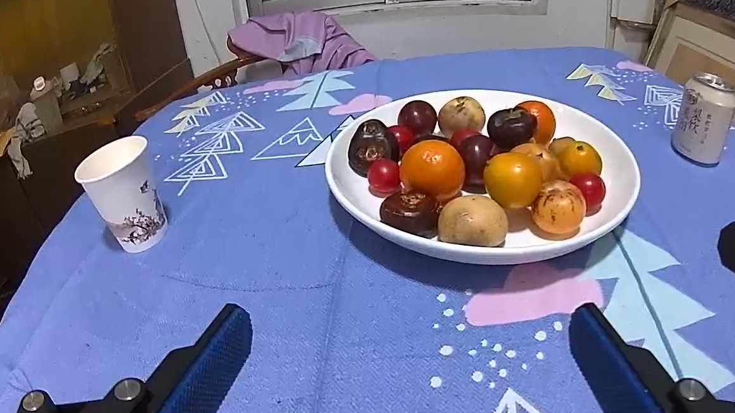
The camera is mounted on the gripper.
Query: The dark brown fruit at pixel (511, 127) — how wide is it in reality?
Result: 3.9 cm
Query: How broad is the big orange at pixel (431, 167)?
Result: 4.5 cm
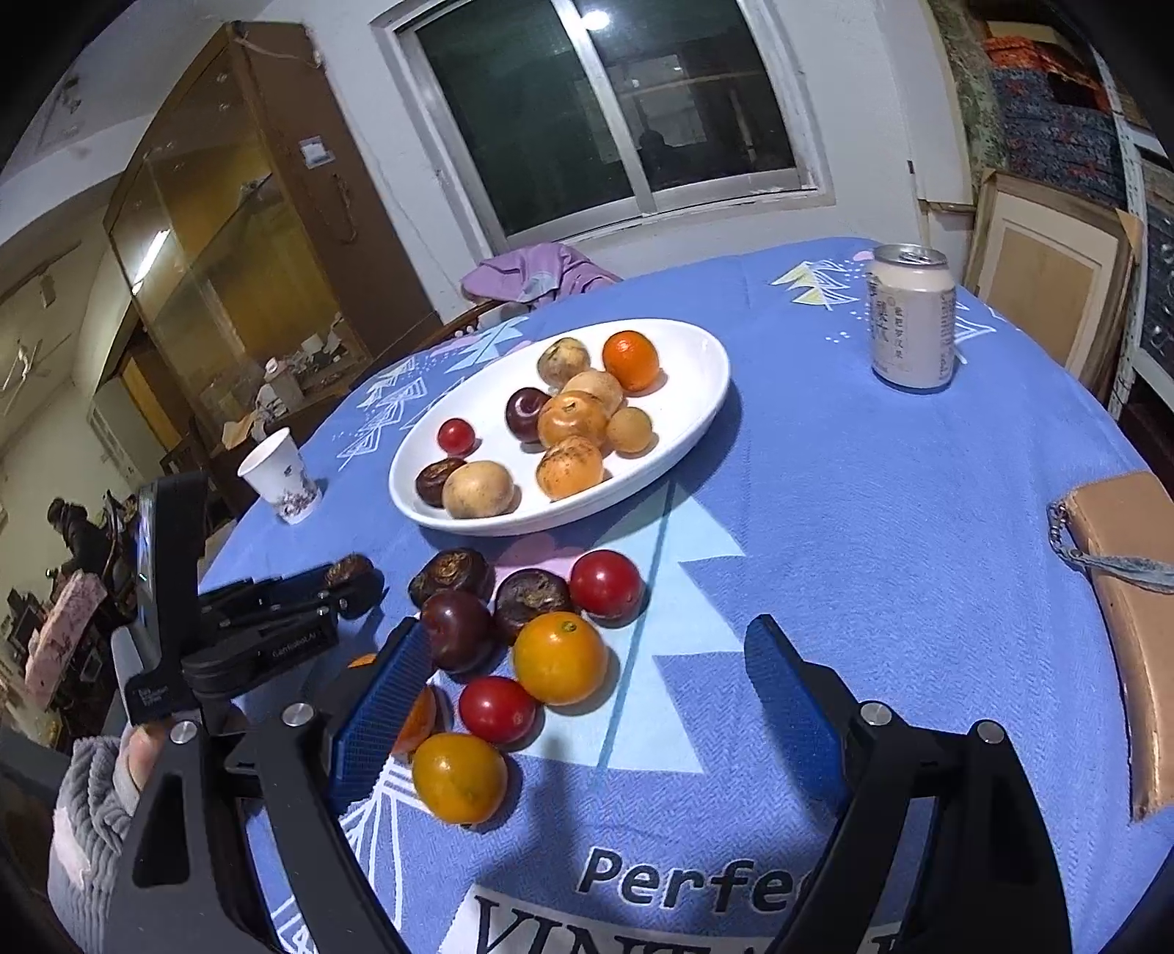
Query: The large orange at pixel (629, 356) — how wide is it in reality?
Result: 4.6 cm
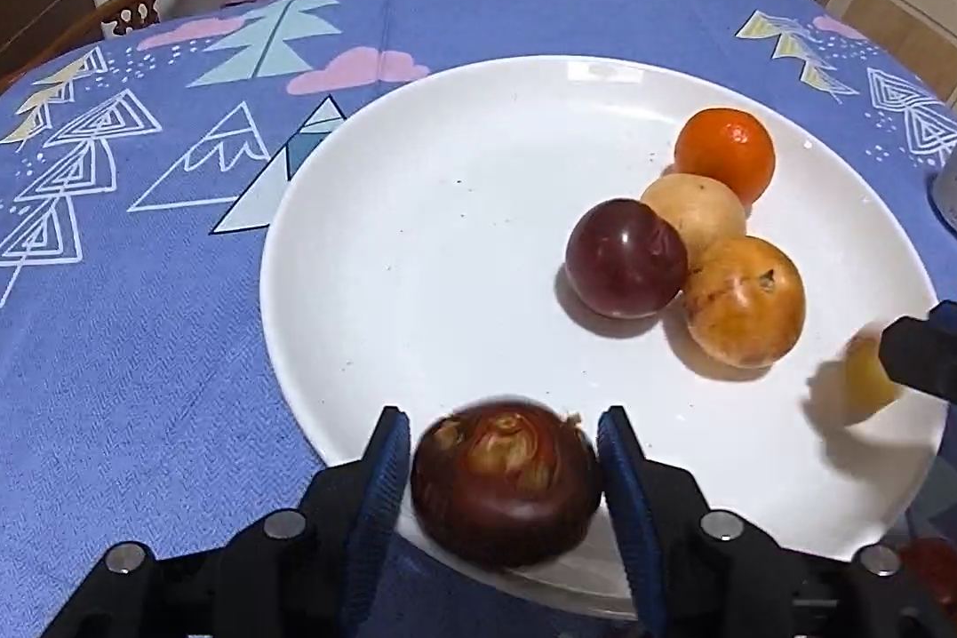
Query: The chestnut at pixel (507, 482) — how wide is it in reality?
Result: 3.9 cm
